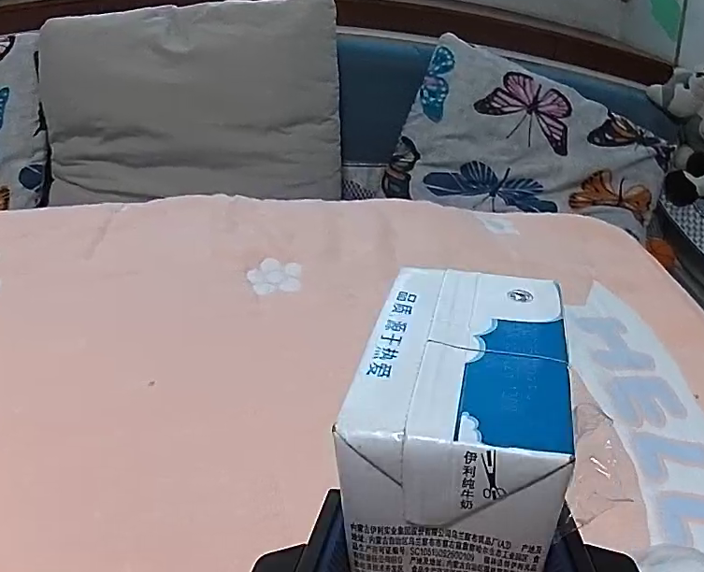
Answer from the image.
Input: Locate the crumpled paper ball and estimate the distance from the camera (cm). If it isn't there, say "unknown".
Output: unknown
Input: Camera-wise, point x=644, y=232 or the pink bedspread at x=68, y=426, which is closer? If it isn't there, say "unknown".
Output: the pink bedspread at x=68, y=426
